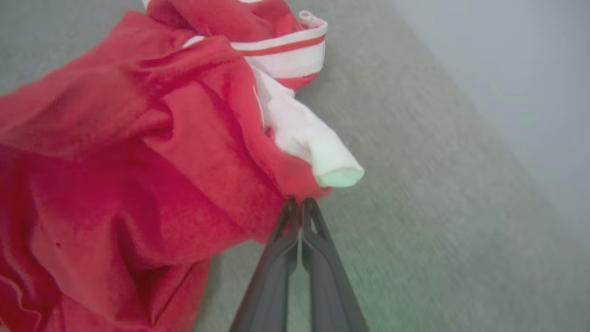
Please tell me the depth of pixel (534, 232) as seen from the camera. 16.5cm.
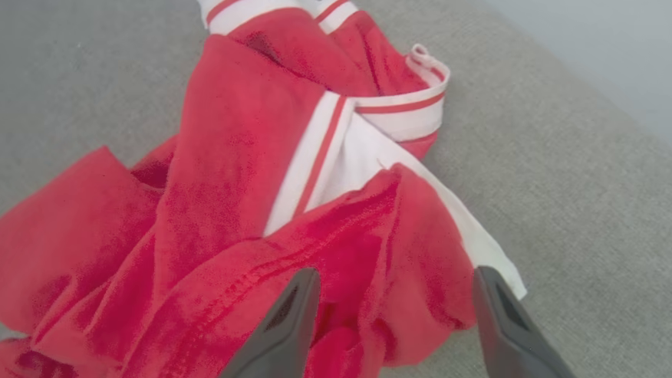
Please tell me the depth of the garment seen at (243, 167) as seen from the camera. 16.6cm.
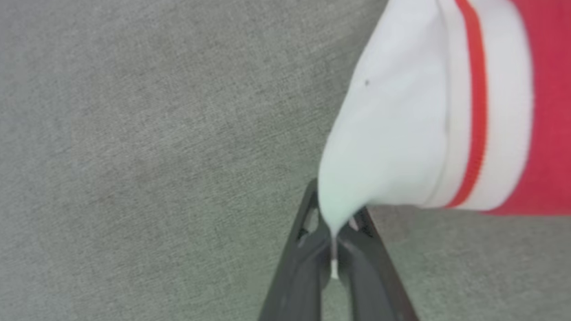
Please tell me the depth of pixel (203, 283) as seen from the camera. 18.0cm.
